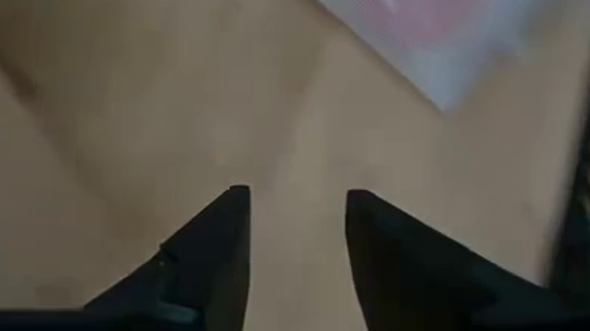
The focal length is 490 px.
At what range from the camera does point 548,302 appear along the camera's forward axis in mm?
65

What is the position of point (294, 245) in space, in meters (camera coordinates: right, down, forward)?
(-0.002, 0.066, 0.418)

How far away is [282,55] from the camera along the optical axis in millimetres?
442

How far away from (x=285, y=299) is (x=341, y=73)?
203mm

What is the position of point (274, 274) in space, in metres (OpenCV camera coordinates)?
(-0.018, 0.088, 0.412)

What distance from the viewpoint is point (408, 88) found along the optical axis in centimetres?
45.5

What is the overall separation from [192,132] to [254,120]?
55 millimetres

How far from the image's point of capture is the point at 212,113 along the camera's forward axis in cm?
42.4

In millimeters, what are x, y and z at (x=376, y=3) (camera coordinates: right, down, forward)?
(77, -154, 464)

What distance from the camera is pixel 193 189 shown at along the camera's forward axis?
1.352 ft

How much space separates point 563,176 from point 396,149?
15.7 centimetres

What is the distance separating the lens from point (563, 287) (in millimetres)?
431

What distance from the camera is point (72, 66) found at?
0.412 meters

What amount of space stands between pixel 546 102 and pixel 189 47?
0.336 m

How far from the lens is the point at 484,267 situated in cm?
7.3

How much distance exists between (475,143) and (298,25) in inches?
7.59

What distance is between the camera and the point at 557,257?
0.449 meters

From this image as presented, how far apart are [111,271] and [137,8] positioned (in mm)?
231
